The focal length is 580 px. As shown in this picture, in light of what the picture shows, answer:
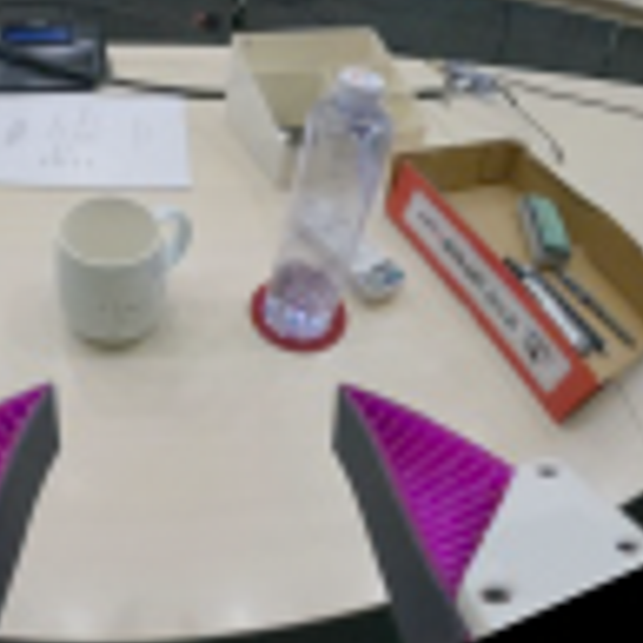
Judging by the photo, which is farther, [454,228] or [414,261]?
[414,261]

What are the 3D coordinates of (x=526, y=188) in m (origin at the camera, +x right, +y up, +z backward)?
(0.287, 0.164, -0.747)

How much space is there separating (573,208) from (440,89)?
14.12 inches

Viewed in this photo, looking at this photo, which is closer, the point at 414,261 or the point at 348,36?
the point at 414,261

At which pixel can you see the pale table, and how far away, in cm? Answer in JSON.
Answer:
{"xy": [188, 401], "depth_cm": 45.0}

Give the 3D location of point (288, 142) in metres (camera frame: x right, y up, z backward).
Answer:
(-0.034, 0.193, -0.607)

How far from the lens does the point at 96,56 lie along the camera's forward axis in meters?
0.712

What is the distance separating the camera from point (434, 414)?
495 mm

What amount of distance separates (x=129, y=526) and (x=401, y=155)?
0.470m

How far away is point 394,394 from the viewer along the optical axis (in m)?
0.500

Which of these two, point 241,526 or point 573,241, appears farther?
point 573,241

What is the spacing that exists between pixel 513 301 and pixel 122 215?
36.3 cm

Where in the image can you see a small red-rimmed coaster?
(301, 308)

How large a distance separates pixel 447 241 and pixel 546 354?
16.2 centimetres

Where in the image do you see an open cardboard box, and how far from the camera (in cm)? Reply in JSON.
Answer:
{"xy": [546, 268], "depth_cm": 65.4}

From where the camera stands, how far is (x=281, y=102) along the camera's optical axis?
2.226ft

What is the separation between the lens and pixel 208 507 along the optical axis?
39.8 centimetres

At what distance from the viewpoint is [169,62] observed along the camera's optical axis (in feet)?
2.627

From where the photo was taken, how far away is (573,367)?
48.3 centimetres

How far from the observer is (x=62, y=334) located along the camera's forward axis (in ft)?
1.497

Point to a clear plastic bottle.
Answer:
(321, 195)

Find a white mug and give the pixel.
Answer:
[116,261]
